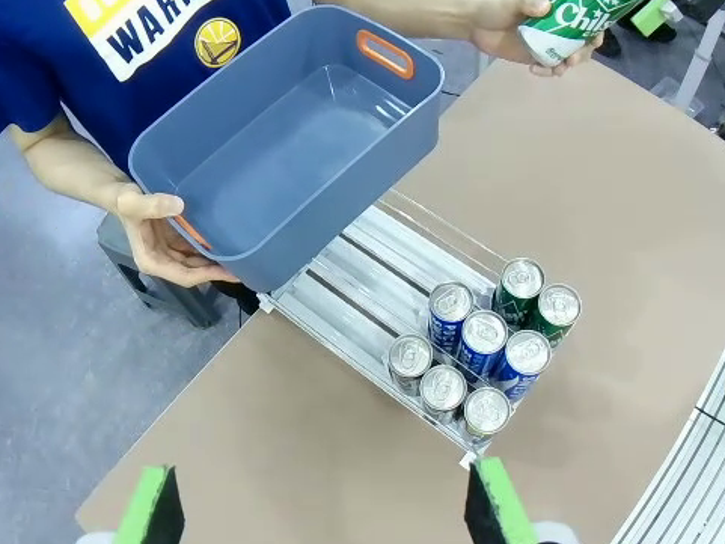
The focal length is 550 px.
### Depth check: which is nearer the camera, pixel 618,487 or the dispenser at 345,290?
A. the dispenser at 345,290
B. pixel 618,487
B

### What's the range from the camera to pixel 662,131?
A. 42cm
B. 86cm
C. 174cm
B

### camera to pixel 611,385 distance pls
A. 139cm
B. 69cm
B

